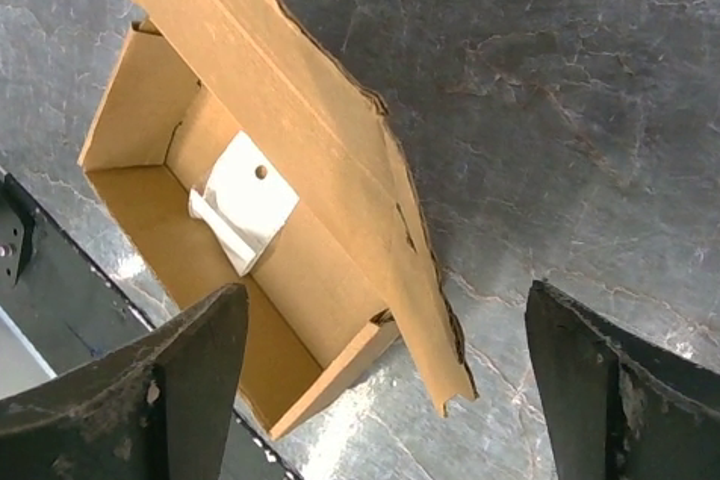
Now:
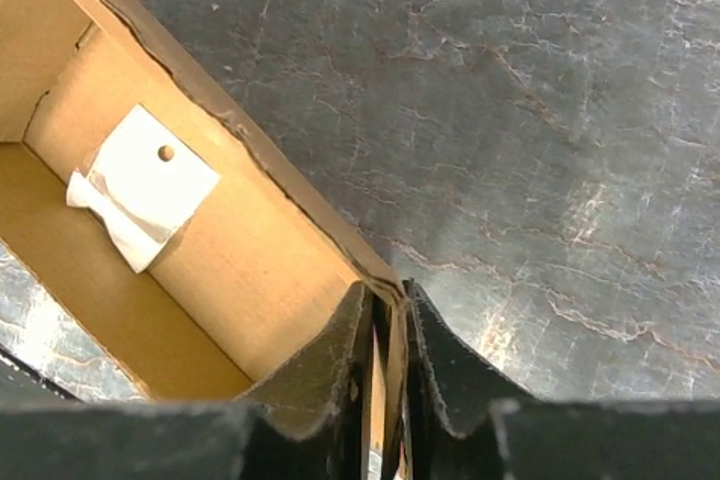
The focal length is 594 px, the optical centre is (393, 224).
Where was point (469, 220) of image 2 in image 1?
[515, 256]
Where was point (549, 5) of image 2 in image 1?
[603, 43]
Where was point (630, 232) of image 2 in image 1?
[680, 288]
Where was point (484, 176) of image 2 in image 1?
[531, 214]
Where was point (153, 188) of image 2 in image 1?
[252, 202]
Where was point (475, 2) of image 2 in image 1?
[529, 40]
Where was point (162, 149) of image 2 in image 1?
[258, 168]
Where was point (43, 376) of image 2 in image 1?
hidden
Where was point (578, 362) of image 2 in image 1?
hidden
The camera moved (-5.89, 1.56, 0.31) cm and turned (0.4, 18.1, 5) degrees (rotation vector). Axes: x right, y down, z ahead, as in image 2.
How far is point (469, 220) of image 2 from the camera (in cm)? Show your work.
In image 1: (515, 256)
Lens distortion: small
With the camera's turn undone = (515, 256) rotated by (-0.4, -18.1, -5) degrees = (328, 257)
Shift in x = 328 − 469 = -141 px
Pixels from centre = 328 − 393 = -65 px
Depth = (focal length × move right − pixels from centre × move ahead) / shift = (594 × (-5.89) − (-65) × 0.31) / (-141) = (-3498.66 − (-20.15)) / (-141) = -3478.51 / (-141) = 24.7 cm
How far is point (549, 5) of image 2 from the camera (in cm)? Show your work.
In image 1: (603, 43)
Lens distortion: small
With the camera's turn undone = (603, 43) rotated by (-0.4, -18.1, -5) degrees = (392, 48)
Shift in x = 392 − 549 = -157 px
Pixels from centre = 392 − 393 = -1 px
Depth = (focal length × move right − pixels from centre × move ahead) / shift = (594 × (-5.89) − (-1) × 0.31) / (-157) = (-3498.66 − (-0.31)) / (-157) = -3498.35 / (-157) = 22.3 cm
